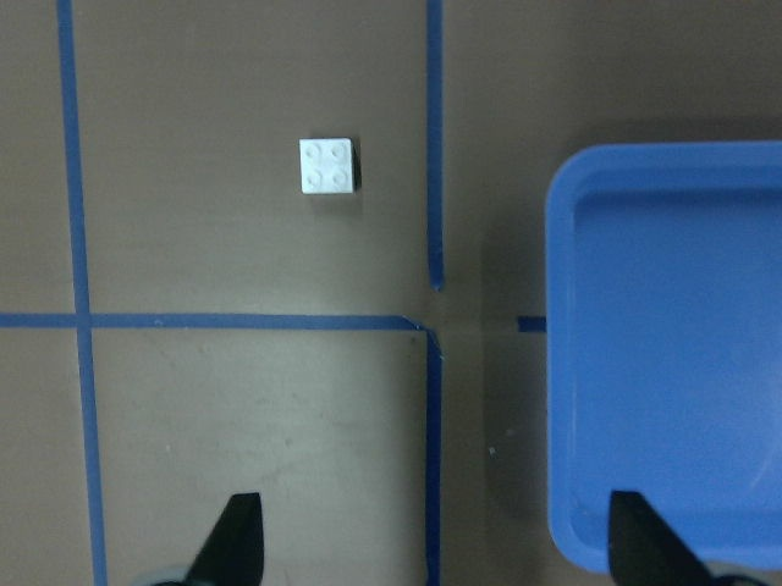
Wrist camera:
Shift needed to aim at the blue tray @ x=664, y=232, excluding any forward motion (cm)? Number only. Positive means left and up.
Answer: (-16.3, 7.4)
how much to nudge the hand left or right for the white block @ x=326, y=158
I need it in cm. Number only. Use signs: + is left.
Answer: 5.6
Teleop check — nudging the hand 40 centimetres forward, would it still be short of the white block @ x=326, y=158?
Answer: No
How far is the blue tray @ x=664, y=232 beyond where the jaws currently end, along the gripper axis (cm)? Number only.
Answer: 22.3
